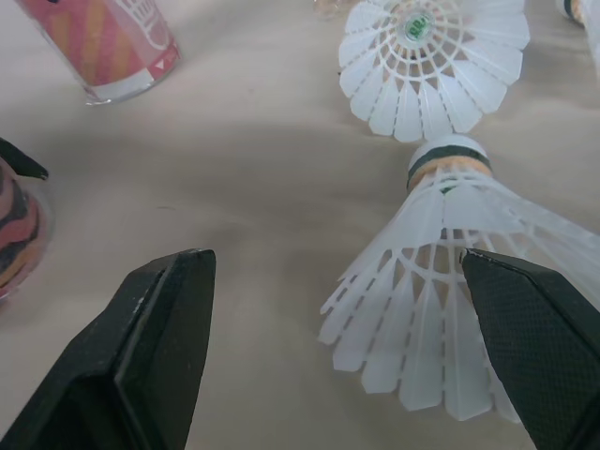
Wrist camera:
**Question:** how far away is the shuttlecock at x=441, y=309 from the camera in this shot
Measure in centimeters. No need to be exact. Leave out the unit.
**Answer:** 10

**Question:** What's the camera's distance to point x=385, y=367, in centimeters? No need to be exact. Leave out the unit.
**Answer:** 10

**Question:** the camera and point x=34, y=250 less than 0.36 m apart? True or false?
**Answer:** true

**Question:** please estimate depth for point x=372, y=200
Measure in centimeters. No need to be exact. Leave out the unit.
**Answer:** 14

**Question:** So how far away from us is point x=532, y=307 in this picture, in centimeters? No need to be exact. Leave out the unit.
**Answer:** 7

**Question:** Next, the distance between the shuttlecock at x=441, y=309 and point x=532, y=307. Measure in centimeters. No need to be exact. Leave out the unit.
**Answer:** 3

